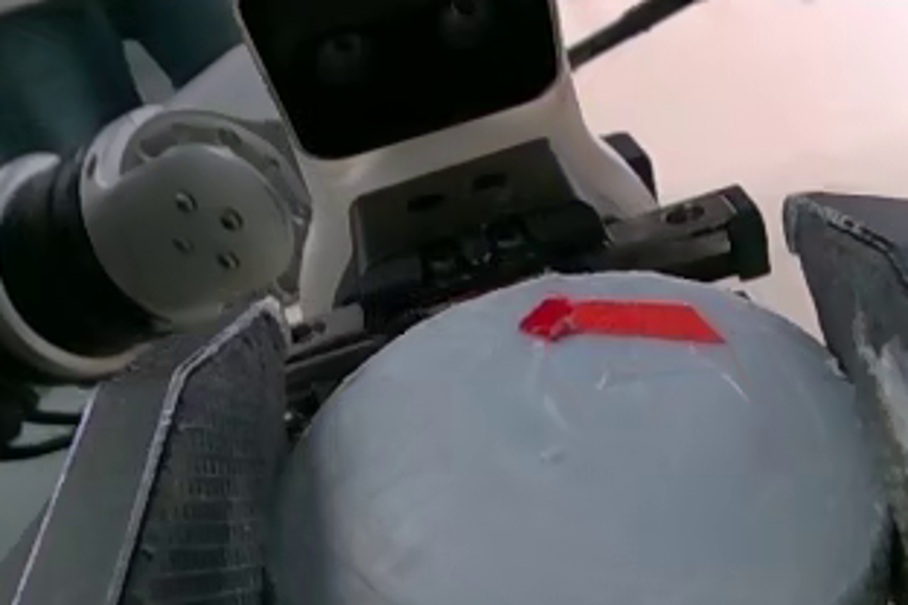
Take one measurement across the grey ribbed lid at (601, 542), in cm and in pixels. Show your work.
True size ~ 4.3 cm
Endpoints: (274, 584), (884, 507)
Size in pixels = sqrt((884 - 274)**2 + (584 - 507)**2) = 615 px
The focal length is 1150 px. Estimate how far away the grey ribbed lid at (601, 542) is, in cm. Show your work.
Distance from the camera = focal length * true size / size in pixels = 1150 * 4.3 / 615 = 8.0 cm
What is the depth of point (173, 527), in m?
0.073
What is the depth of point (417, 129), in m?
0.170
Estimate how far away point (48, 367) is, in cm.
31.8
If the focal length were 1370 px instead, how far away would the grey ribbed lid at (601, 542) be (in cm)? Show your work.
Distance from the camera = focal length * true size / size in pixels = 1370 * 4.3 / 615 = 9.6 cm
